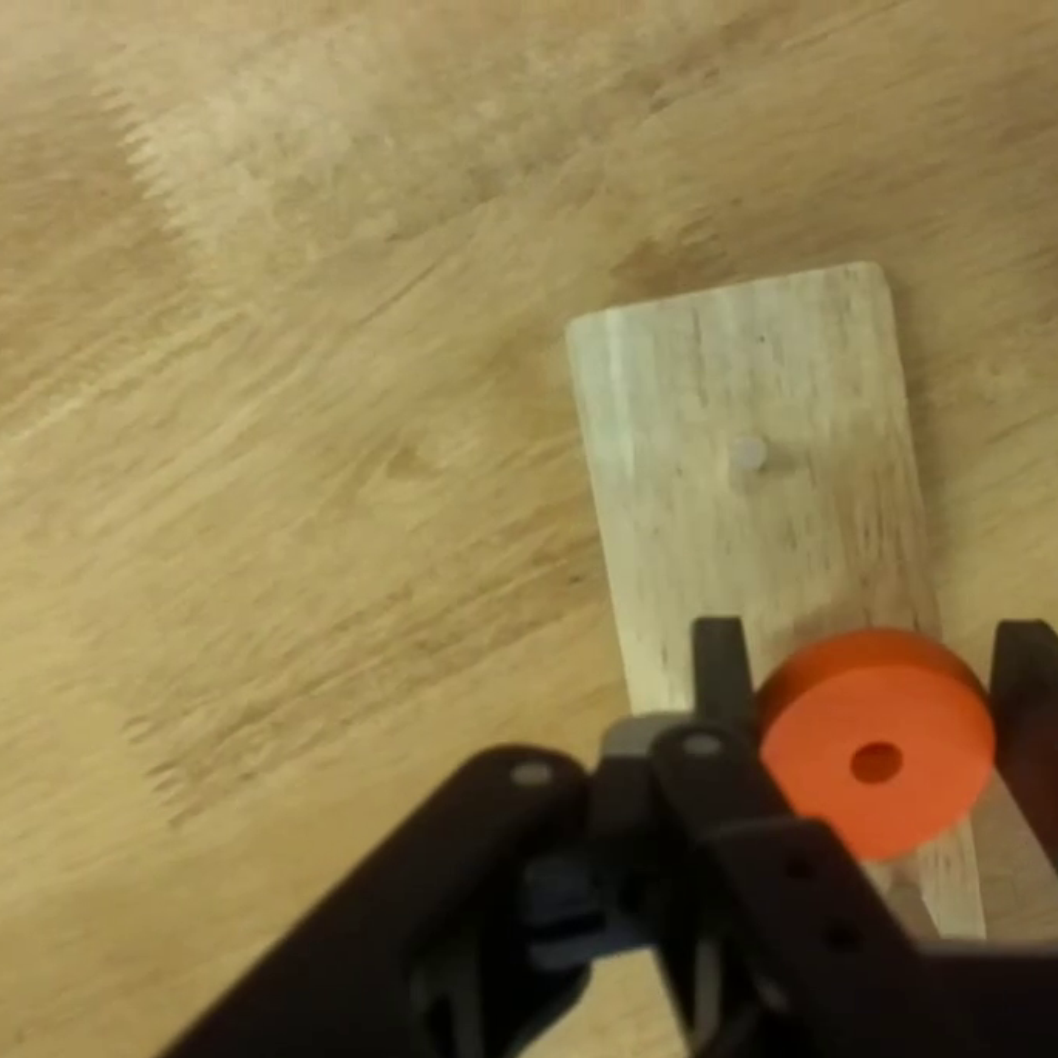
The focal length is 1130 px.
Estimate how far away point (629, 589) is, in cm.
18.6
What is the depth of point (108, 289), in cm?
20.1
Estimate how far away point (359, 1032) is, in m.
0.08
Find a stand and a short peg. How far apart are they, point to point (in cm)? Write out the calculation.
Stand: pixel (751, 570), depth ≈ 18.5 cm
Short peg: pixel (746, 456), depth ≈ 18.2 cm
Difference across the image ≈ 1.8 cm
Depth difference = 18.5 − 18.2 = 0.3 cm
Total distance = √(difference across the image² + depth difference²) = √(1.8² + 0.3²) = 1.8 cm
